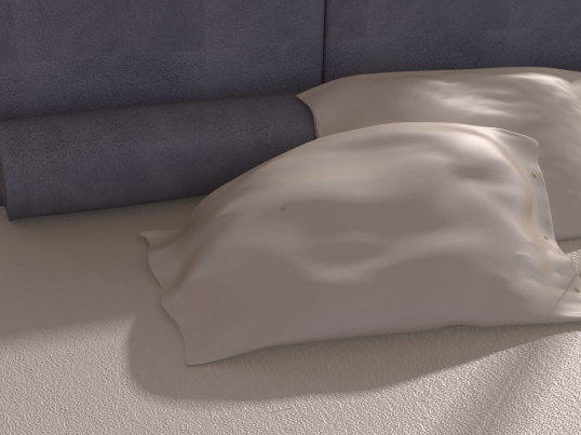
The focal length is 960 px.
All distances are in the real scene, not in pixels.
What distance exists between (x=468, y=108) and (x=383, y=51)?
266 mm

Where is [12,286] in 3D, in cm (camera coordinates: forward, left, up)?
(177, 50, -13)

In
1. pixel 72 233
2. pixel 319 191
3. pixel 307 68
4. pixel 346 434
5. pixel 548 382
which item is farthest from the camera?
pixel 307 68

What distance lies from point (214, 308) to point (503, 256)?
0.55m

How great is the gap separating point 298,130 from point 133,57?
14.3 inches

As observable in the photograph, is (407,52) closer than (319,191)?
No

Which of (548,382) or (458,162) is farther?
(458,162)

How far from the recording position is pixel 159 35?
2.00 m

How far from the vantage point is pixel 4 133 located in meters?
1.86

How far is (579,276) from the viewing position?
192 cm

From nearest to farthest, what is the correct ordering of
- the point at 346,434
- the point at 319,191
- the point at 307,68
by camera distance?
the point at 346,434 < the point at 319,191 < the point at 307,68

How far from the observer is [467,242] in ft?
5.77

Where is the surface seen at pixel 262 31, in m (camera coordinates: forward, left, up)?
(2.08, 0.06, 0.39)

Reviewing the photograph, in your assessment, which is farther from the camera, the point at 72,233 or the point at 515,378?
the point at 72,233

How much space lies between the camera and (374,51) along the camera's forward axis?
7.17 ft

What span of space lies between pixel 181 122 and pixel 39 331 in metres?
0.52

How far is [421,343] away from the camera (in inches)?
67.4

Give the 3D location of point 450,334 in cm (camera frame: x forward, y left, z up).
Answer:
(174, -30, -21)

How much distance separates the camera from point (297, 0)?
2.08 m

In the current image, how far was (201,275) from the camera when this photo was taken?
170 cm

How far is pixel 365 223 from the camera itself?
1742 millimetres

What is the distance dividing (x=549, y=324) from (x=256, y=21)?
34.5 inches

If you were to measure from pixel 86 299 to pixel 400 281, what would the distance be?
56 cm
